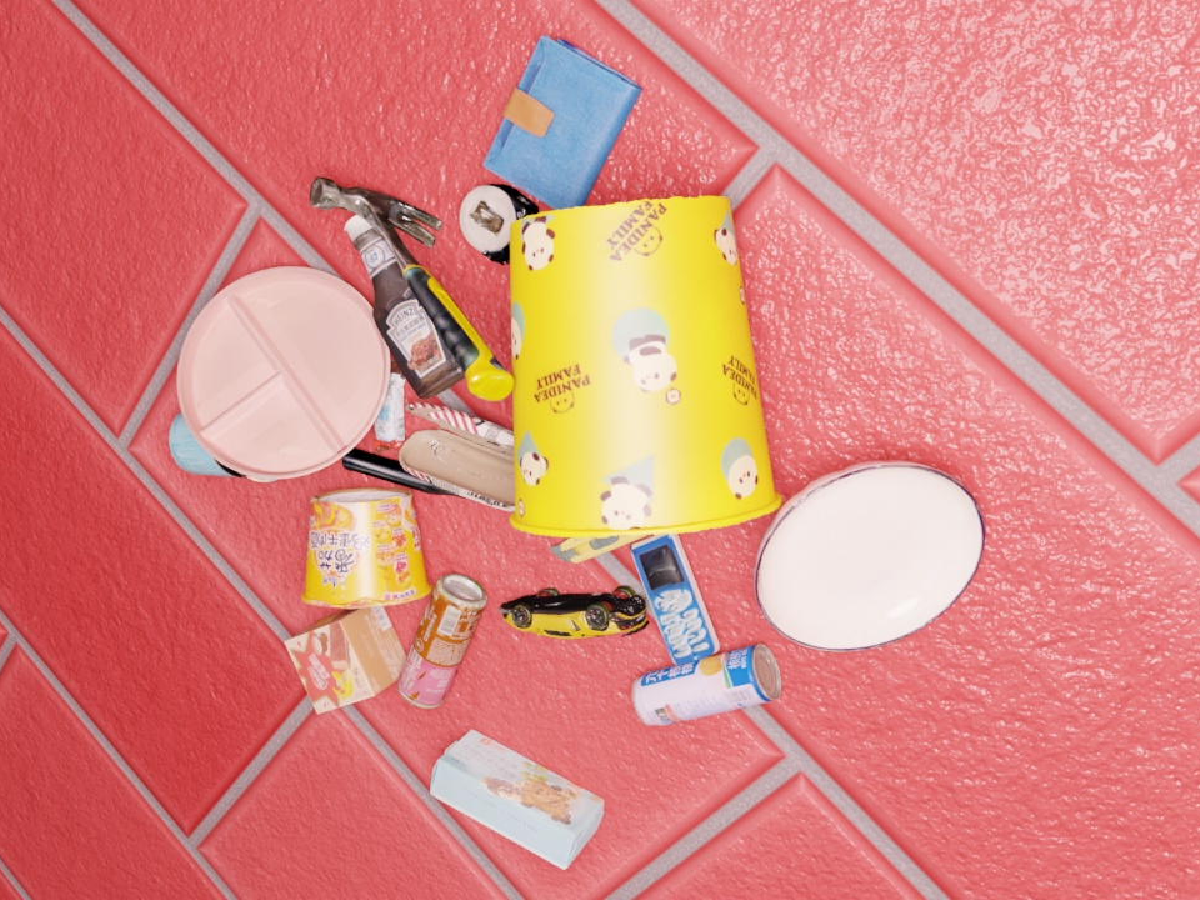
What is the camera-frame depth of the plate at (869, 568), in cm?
95.4
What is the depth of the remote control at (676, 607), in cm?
109.1
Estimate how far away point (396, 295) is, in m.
1.139
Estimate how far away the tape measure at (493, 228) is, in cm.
109.3
